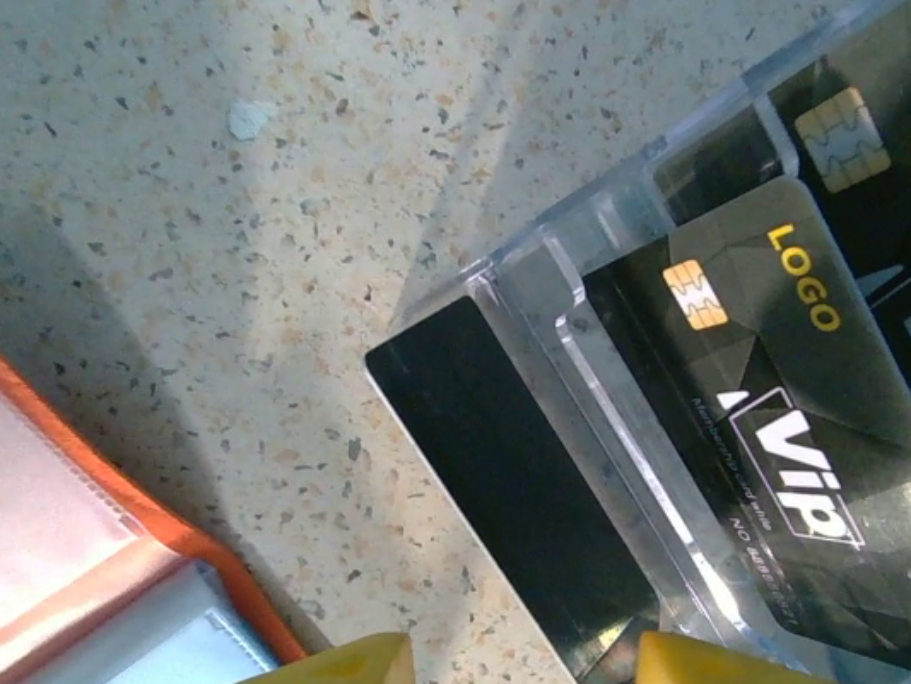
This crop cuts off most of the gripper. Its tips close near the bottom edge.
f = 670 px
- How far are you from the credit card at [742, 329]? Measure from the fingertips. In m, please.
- Approximately 0.058 metres.
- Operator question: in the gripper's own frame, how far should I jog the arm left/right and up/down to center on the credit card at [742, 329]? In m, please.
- 0.032 metres right; 0.040 metres up.
